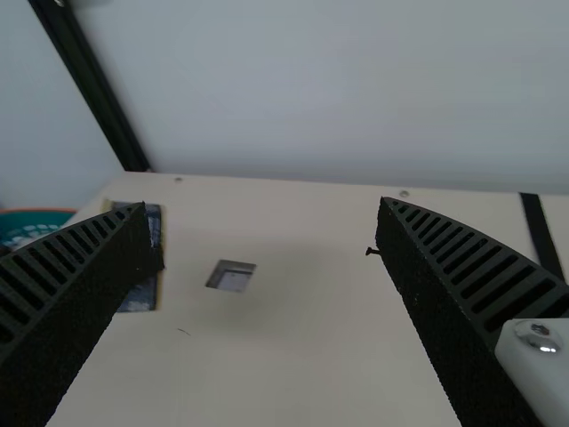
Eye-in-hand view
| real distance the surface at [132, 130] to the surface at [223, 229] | 34.3 cm |
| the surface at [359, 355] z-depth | 38.2 cm |
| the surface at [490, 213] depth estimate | 50.1 cm |
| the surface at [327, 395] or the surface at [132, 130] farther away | the surface at [132, 130] |
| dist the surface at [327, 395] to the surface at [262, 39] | 48.9 cm |
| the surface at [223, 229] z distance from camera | 58.3 cm |
